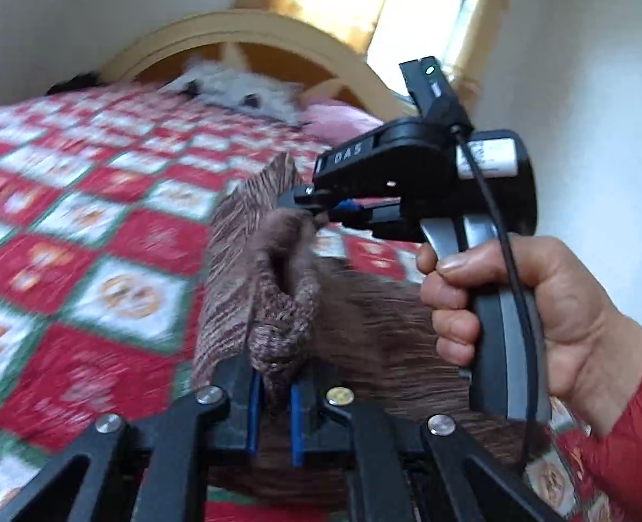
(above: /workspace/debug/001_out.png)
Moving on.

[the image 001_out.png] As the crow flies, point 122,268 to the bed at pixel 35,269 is 0.079m.
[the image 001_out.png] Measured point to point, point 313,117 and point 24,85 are 1.612m apart.
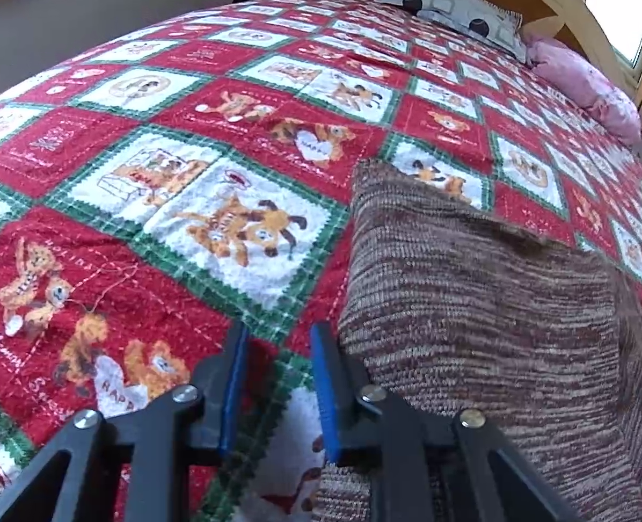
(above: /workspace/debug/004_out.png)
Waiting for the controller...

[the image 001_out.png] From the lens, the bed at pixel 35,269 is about 0.188m away.
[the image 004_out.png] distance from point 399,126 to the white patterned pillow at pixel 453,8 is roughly 1.128m
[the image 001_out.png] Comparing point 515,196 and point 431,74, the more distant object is point 431,74.
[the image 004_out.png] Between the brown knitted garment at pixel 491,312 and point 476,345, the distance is 0.018m.
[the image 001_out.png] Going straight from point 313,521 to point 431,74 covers 0.270m.
